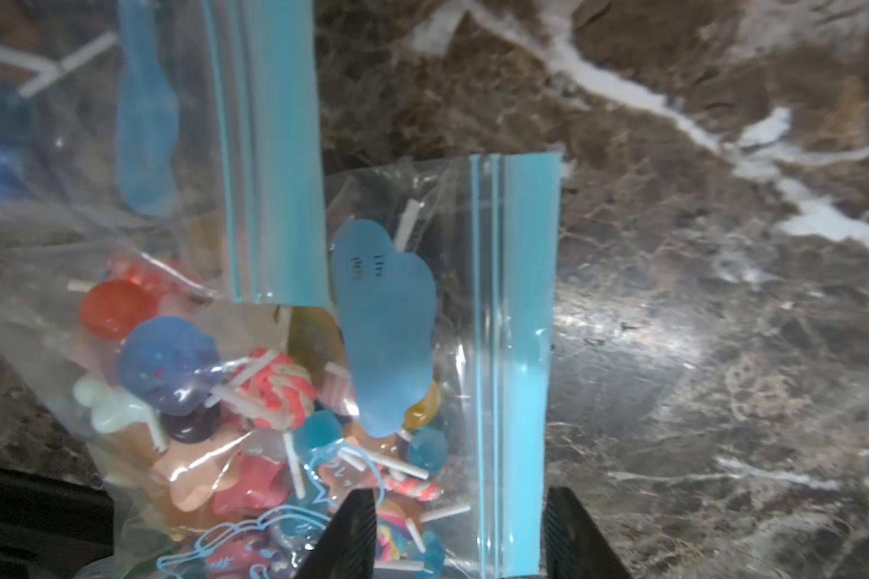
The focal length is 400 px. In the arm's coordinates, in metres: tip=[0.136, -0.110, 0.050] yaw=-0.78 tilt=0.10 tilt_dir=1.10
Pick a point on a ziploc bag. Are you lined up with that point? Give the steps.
Ziploc bag: pixel (386, 393)
Going straight down, the gripper lands at: (461, 402)
Offset right in the picture ≈ -0.022 m
Offset up in the picture ≈ 0.012 m
Picture right, in the arm's axes = (cos(yaw), sin(yaw)) = (cos(-0.78), sin(-0.78)) = (0.711, -0.703)
Picture up, in the arm's axes = (-sin(yaw), cos(yaw)) = (0.703, 0.711)
Move = offset right * picture right + offset up * picture up = -0.022 * (0.711, -0.703) + 0.012 * (0.703, 0.711) = (-0.007, 0.024) m
Goal = tip + move = (0.136, -0.110) + (-0.007, 0.024) = (0.129, -0.086) m
Distance to move = sqrt((-0.007)^2 + 0.024^2) = 0.025 m
Lined up (within 0.02 m)? 0.025 >= 0.02, so no
